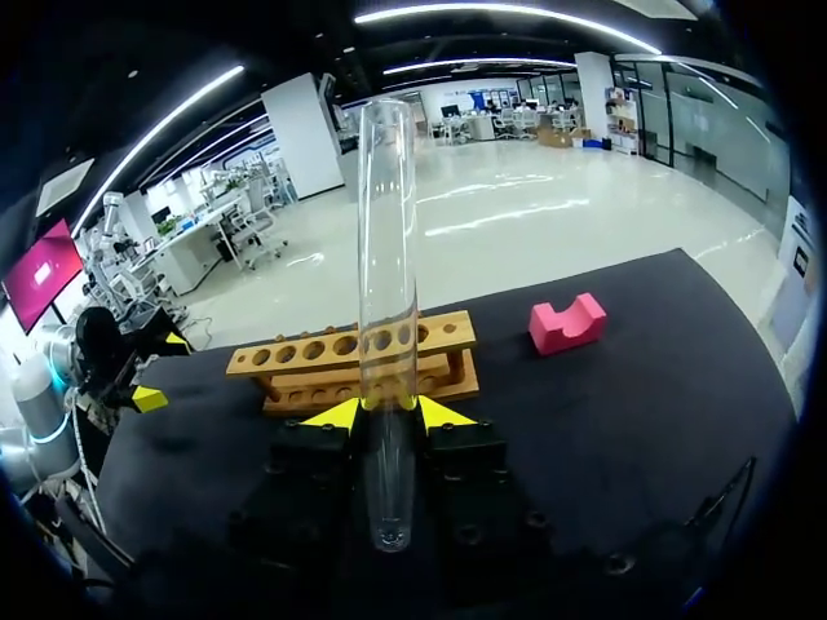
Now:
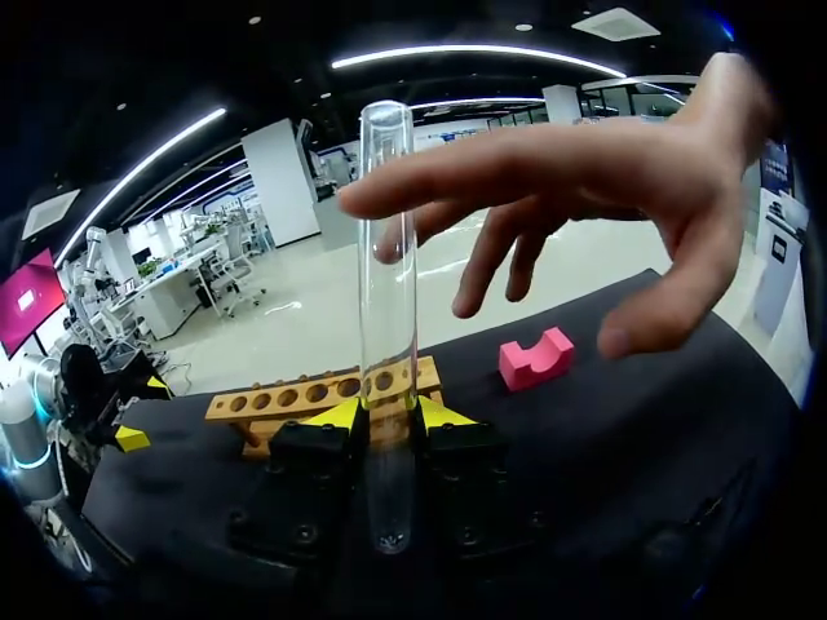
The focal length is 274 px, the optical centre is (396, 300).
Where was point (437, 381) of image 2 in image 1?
[472, 337]
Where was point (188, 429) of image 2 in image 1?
[207, 384]
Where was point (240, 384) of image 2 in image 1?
[263, 336]
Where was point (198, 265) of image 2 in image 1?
[218, 220]
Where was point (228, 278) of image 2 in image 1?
[249, 231]
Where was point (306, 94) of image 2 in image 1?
[329, 48]
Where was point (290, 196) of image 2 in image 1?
[312, 149]
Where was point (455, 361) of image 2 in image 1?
[488, 317]
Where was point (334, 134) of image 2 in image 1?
[357, 88]
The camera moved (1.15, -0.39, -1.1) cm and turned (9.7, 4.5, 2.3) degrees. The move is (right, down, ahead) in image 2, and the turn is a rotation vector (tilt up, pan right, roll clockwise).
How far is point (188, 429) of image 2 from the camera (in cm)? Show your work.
Match in image 1: (207, 384)
Lens distortion: too large to triangulate
Depth by eye: about 29.8 cm
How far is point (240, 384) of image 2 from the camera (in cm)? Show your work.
Match in image 1: (263, 336)
Lens distortion: too large to triangulate
Depth by eye: about 163.0 cm
